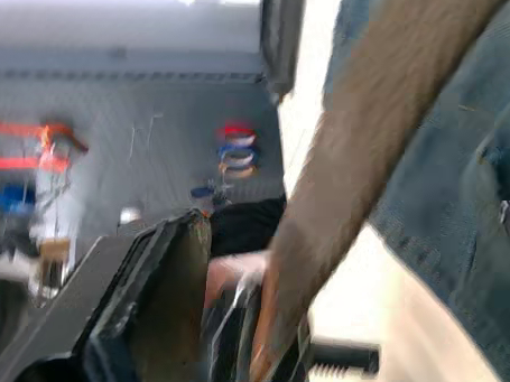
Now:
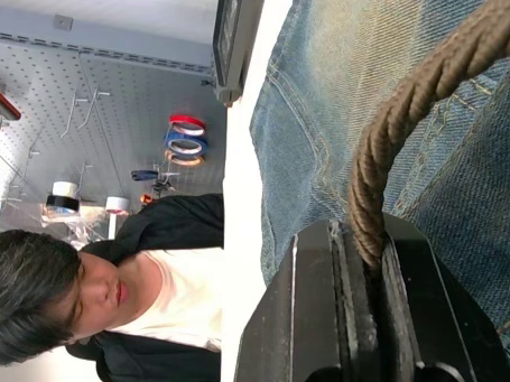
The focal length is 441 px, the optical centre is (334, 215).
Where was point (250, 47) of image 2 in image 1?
[297, 36]
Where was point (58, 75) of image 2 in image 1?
[118, 105]
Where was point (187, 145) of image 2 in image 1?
[240, 154]
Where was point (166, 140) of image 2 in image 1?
[219, 154]
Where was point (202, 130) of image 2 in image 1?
[253, 137]
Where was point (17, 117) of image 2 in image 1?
[85, 151]
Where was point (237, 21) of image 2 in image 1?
[283, 13]
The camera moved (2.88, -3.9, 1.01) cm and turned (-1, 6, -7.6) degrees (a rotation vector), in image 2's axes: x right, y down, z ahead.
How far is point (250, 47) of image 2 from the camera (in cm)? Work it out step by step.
Match in image 1: (297, 36)
Lens distortion: small
Without the rotation = (297, 36) rotated by (1, -6, 7.6) degrees = (275, 18)
Shift in y = 18 - 47 = -29 px
Pixels from centre = 18 - 215 = -197 px
Depth = (focal length * move down - pixels from centre * move ahead) / shift = (441 * (-3.9) - (-197) * 1.01) / (-29) = (-1719.9 - (-198.97)) / (-29) = -1520.93 / (-29) = 52.4 cm
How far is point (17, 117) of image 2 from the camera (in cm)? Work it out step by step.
Match in image 1: (85, 151)
Lens distortion: too large to triangulate
Depth: about 97.2 cm
